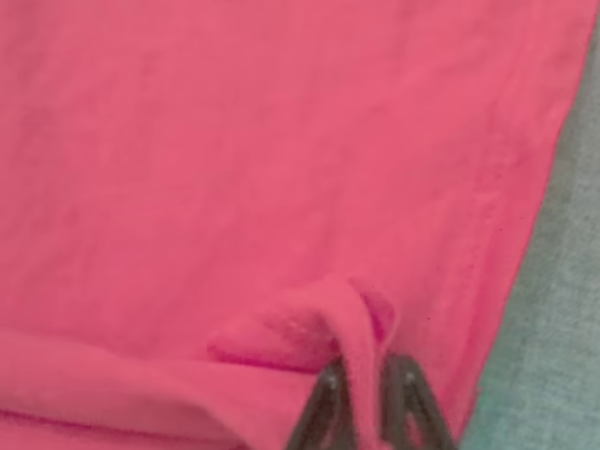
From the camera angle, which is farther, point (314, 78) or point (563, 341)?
point (314, 78)

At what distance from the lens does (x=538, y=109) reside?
14.2 centimetres

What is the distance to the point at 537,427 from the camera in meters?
0.116

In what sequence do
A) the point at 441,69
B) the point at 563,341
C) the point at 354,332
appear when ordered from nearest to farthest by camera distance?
the point at 354,332 → the point at 563,341 → the point at 441,69

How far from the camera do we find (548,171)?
0.134m

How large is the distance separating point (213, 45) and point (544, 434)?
0.417 ft

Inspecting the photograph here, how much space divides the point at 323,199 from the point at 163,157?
41 mm

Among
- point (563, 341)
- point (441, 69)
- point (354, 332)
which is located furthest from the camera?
point (441, 69)

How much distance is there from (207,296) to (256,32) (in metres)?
0.075

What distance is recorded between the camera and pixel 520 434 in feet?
0.379

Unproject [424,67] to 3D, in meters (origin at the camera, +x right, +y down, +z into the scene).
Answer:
(0.032, -0.039, 0.156)

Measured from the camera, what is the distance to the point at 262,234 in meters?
0.139

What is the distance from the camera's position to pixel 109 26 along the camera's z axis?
177mm

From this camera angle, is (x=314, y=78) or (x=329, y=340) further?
(x=314, y=78)

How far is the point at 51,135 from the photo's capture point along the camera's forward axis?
160 millimetres

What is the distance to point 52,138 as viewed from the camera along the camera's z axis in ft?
0.522

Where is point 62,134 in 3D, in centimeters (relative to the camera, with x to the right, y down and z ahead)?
(-5.8, -2.2, 16.0)

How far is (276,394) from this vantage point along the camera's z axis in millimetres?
105

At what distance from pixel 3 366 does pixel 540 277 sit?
0.368 ft

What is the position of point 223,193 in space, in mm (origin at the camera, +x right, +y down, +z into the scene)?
(-18, -7, 146)

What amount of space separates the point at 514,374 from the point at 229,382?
2.38 inches

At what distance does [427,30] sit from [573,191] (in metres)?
0.056

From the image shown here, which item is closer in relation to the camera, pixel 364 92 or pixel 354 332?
pixel 354 332
